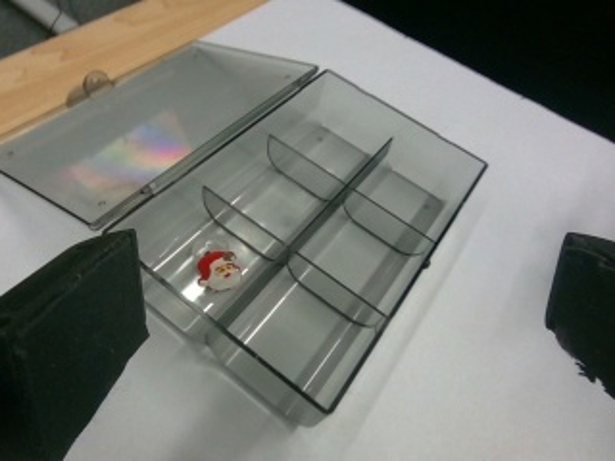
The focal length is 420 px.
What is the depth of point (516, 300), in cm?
25.6
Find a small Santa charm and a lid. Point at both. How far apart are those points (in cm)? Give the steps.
Small Santa charm: pixel (220, 271), depth ≈ 21.3 cm
Lid: pixel (108, 150), depth ≈ 26.3 cm
Offset in the image plane ≈ 10.8 cm
Depth offset = 26.3 - 21.3 = 5.0 cm
Total distance = √(offset in the image plane² + depth offset²) = √(10.8² + 5.0²) = 11.9 cm
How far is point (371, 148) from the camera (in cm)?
29.7
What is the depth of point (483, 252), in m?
0.273
